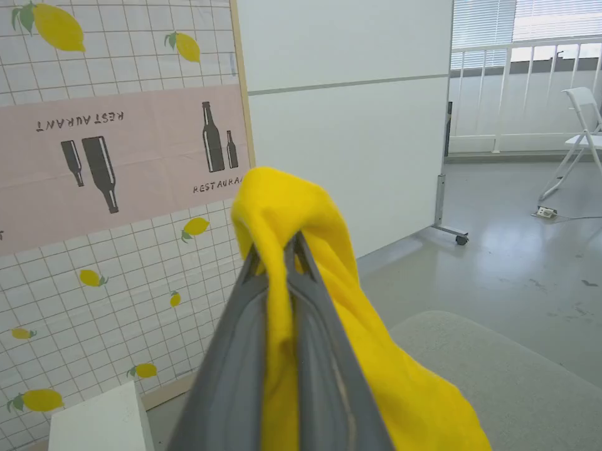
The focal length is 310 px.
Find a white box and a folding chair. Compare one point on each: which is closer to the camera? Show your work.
White box: at (100, 420), depth ≈ 77.5 cm
Folding chair: at (596, 143), depth ≈ 190.0 cm
Depths: 77.5 < 190.0
Answer: white box
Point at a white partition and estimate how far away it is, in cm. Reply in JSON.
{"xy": [344, 113], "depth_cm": 125.0}
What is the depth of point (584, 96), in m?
2.067
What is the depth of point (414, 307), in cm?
131.5
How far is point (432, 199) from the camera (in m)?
1.741
